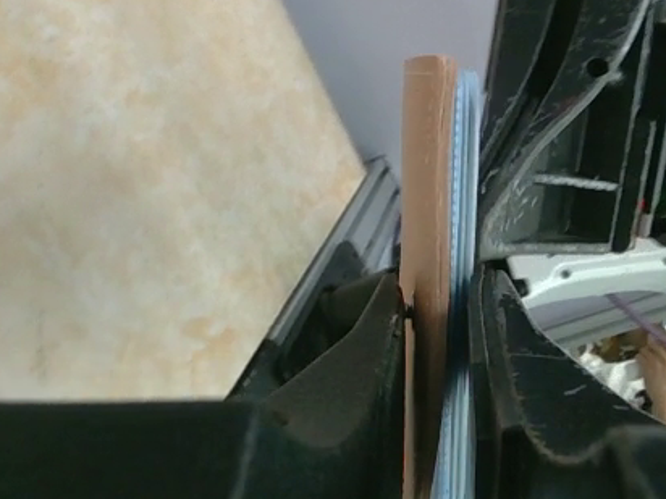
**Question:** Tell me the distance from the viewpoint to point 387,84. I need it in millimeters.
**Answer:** approximately 783mm

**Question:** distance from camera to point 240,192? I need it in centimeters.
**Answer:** approximately 52.5cm

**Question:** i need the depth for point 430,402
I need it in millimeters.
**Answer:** approximately 128mm

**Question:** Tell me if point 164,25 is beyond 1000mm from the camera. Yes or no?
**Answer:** no

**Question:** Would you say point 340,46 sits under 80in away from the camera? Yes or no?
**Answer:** yes

